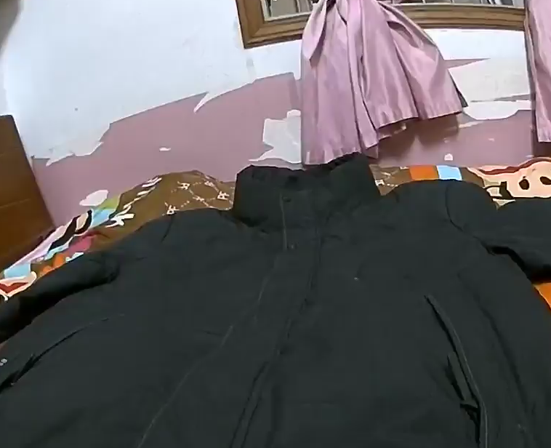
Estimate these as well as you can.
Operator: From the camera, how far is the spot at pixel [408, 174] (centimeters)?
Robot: Around 108.6 cm.
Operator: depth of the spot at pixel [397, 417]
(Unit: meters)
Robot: I'd estimate 0.222 m.
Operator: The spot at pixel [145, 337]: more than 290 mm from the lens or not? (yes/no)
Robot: Yes.
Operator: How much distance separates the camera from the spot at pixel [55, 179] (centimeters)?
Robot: I'd estimate 155.9 cm.
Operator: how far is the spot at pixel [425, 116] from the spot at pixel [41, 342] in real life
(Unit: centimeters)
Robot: About 114.5 cm apart.
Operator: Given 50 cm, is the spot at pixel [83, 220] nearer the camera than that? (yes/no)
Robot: No.
